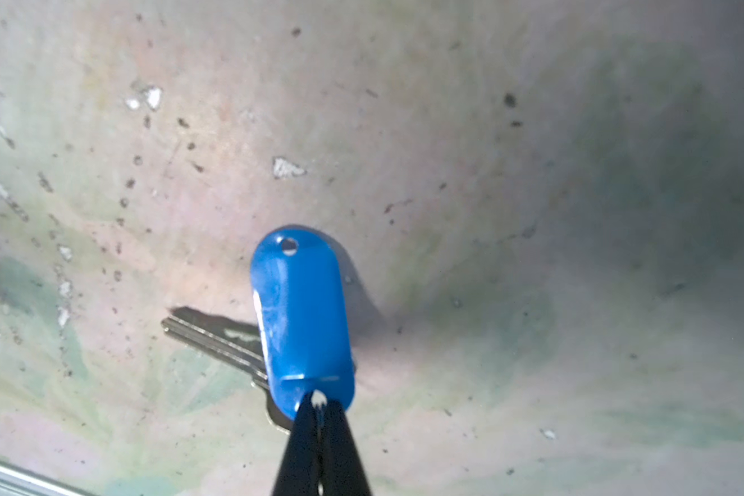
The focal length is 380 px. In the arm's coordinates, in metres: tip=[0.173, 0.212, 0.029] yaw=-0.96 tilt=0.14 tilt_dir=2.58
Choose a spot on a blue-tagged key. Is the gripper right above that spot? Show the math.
Blue-tagged key: pixel (293, 264)
Spot straight below the gripper: (319, 358)
Offset right in the image ≈ -0.006 m
Offset up in the image ≈ 0.036 m
Image right, in the arm's axes = (cos(yaw), sin(yaw)) = (cos(-0.96), sin(-0.96)) = (0.574, -0.819)
Image up, in the arm's axes = (-sin(yaw), cos(yaw)) = (0.819, 0.574)
Move = offset right × image right + offset up × image up = -0.006 × (0.574, -0.819) + 0.036 × (0.819, 0.574) = (0.026, 0.026) m
New position = tip + move = (0.173, 0.212) + (0.026, 0.026) = (0.199, 0.238) m
Length of the move = √(0.026² + 0.026²) = 0.037 m
Lined up (within 0.02 m)? 0.037 ≥ 0.02, so no
